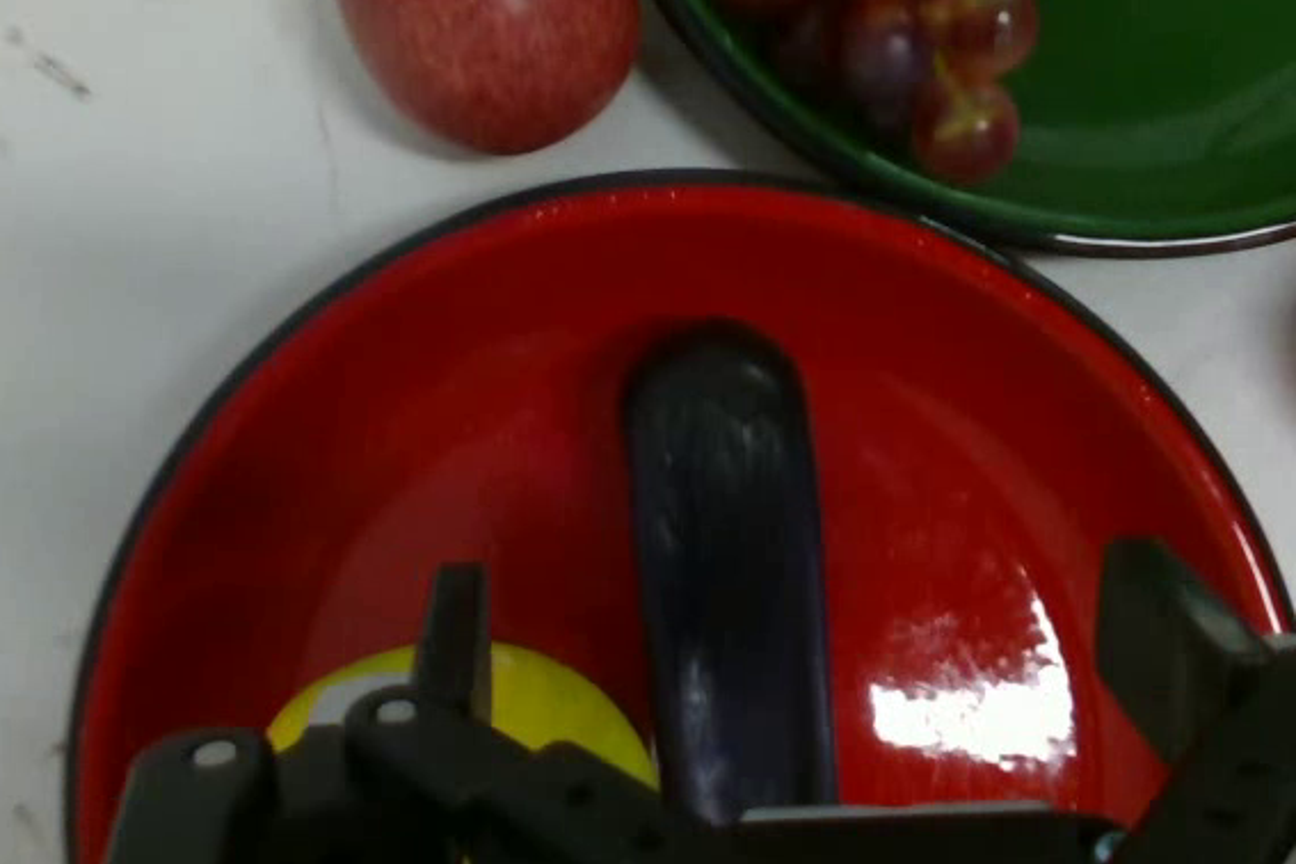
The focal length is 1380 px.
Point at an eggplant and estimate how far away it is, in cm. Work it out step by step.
Location: (730, 552)
Opposite edges: (639, 580), (823, 563)
Size in pixels = sqrt((823 - 639)^2 + (580 - 563)^2) = 185 px
Real size: about 3.5 cm
Depth = focal length * real size / size in pixels = 1380 * 3.5 / 185 = 26.1 cm
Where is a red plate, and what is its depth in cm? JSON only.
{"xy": [380, 410], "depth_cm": 29.4}
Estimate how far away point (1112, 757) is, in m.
0.291
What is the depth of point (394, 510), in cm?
29.8
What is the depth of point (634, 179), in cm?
27.0
